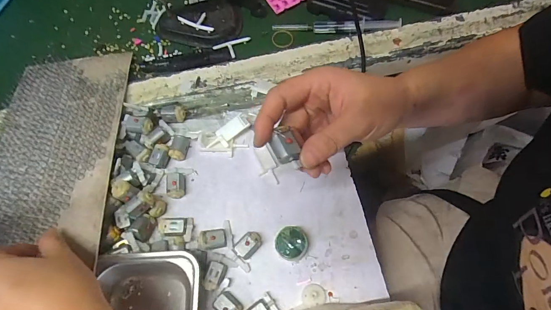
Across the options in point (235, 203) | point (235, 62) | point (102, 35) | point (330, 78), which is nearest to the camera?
point (330, 78)

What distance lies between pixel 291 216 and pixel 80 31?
0.41m

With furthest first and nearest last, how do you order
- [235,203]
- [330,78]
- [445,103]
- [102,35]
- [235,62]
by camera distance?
[102,35], [235,62], [235,203], [445,103], [330,78]

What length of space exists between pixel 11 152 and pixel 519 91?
55.6 cm

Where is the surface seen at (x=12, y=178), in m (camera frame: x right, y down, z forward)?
(-0.281, 0.025, 0.337)

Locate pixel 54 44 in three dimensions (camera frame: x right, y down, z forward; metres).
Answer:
(-0.319, -0.160, 0.456)

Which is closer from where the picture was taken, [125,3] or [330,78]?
[330,78]

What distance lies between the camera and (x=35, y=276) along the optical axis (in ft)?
0.73

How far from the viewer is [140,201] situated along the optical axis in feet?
1.09

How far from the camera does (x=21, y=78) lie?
42.3 cm

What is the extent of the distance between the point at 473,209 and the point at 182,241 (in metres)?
0.34

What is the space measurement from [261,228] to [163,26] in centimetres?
31.3

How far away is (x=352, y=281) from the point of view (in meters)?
0.32

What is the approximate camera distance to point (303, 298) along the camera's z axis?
1.041 ft

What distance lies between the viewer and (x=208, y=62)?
1.421 feet

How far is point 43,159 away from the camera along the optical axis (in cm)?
34.9

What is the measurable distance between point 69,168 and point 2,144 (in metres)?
0.10

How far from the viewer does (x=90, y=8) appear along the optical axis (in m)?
0.49

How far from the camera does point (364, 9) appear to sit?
1.448 feet

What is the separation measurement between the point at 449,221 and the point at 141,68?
17.51 inches

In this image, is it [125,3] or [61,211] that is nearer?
[61,211]

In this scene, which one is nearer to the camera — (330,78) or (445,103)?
(330,78)

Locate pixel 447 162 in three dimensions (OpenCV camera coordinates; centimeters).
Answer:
(26.2, 1.1, 48.3)
